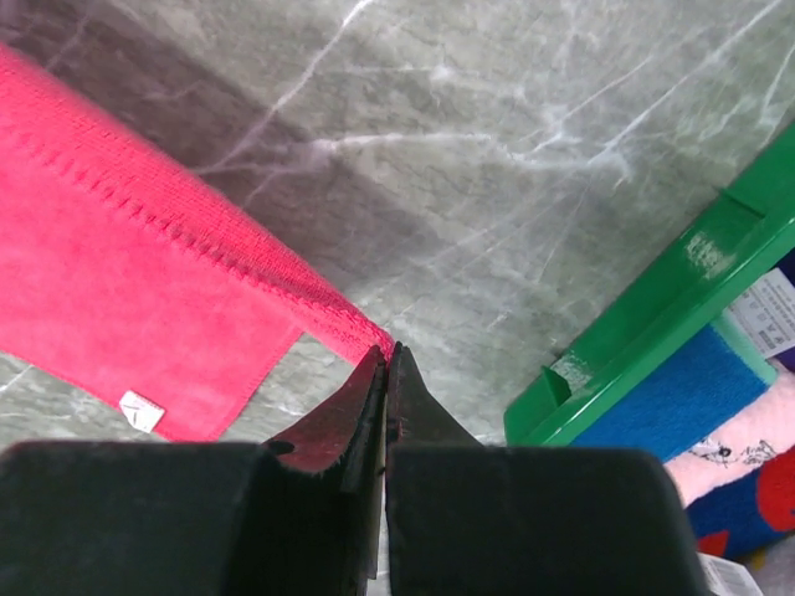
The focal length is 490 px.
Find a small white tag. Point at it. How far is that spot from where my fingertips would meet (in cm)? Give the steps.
Where the fingertips would meet: at (389, 356), depth ~ 14.9 cm
Small white tag: at (139, 410), depth ~ 30.4 cm
Forward = object depth - fingertip depth = 30.4 - 14.9 = 15.5 cm
Right of the fingertips ~ -16.2 cm
Down from the fingertips ~ 5.4 cm
Distance = sqrt(forward**2 + right**2 + down**2) = sqrt(15.5**2 + (-16.2)**2 + 5.4**2) = 23.1 cm
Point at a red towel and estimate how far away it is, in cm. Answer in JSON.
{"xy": [144, 288], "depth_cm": 25.7}
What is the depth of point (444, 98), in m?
0.22
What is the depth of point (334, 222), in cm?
24.7
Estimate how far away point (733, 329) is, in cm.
20.1
